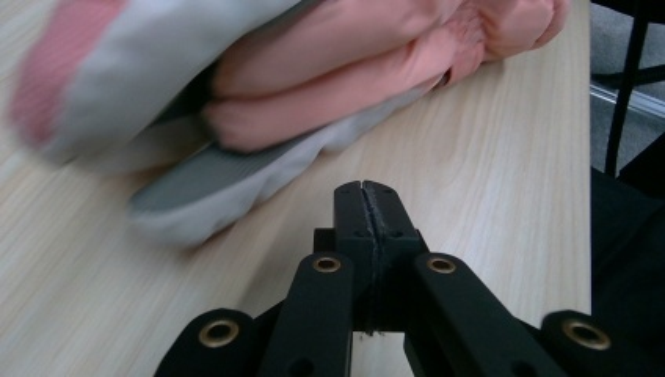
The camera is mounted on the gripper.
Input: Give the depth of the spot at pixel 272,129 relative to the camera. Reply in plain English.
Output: I'd estimate 11.9 centimeters.
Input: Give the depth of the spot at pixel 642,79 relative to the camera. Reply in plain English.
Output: I'd estimate 81.6 centimeters.
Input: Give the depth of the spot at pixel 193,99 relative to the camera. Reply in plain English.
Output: I'd estimate 11.1 centimeters.
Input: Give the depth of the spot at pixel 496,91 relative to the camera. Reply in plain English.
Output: I'd estimate 18.2 centimeters.
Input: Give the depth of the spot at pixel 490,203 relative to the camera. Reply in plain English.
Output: I'd estimate 15.0 centimeters.
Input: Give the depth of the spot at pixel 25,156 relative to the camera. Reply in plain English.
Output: I'd estimate 13.1 centimeters.
